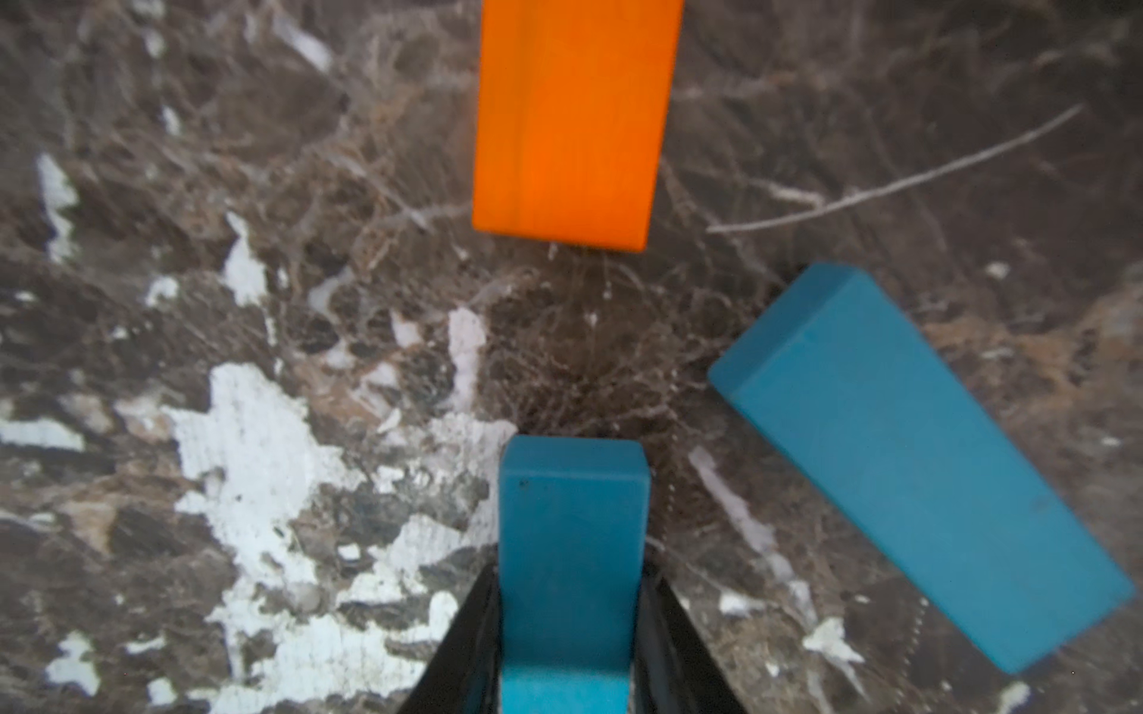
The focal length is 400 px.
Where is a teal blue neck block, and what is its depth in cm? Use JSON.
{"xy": [573, 484], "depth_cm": 7.4}
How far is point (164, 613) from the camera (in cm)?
10.6
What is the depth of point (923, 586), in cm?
8.1
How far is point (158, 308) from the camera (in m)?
0.08
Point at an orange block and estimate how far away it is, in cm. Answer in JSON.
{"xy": [577, 60], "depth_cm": 5.7}
